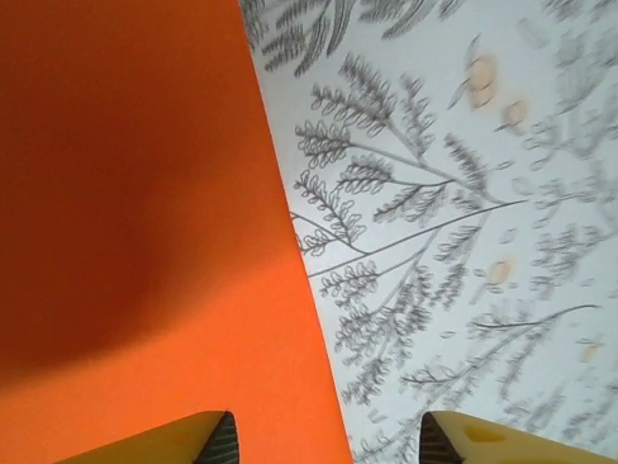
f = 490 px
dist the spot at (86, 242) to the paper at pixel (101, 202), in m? 0.008 metres
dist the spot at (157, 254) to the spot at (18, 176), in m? 0.029 metres
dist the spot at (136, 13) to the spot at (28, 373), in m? 0.072 metres
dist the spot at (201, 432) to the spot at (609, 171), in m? 0.179 metres
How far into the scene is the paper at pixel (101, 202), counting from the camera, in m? 0.096 metres
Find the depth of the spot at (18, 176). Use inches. 3.5 inches
